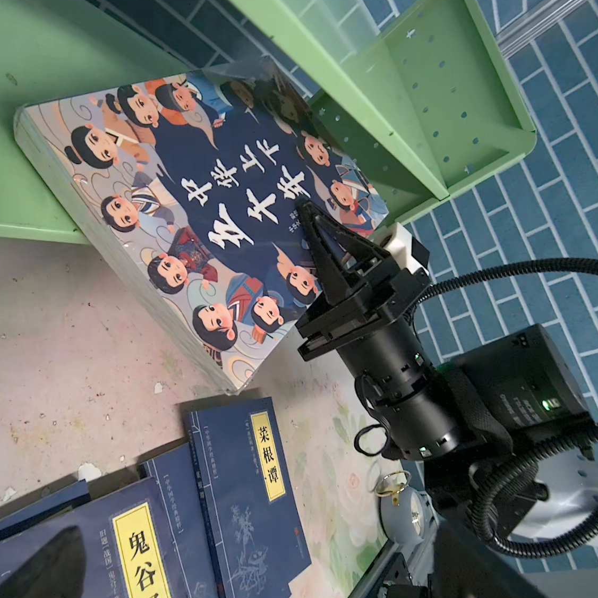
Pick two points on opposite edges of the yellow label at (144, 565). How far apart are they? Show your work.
Physical size ≈ 2.9 cm
Edges: (123, 571), (161, 561)
Size in the image = √((161 - 123)² + (571 - 561)²) = 39 px
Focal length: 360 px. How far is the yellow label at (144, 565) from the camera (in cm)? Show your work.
Distance = focal length · physical size / size in the image = 360 · 2.9 / 39 = 26.8 cm
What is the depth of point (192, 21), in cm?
47.5
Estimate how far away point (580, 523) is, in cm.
24.3
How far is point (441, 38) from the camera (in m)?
0.39
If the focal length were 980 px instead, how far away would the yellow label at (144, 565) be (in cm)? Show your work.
Distance = focal length · physical size / size in the image = 980 · 2.9 / 39 = 72.9 cm
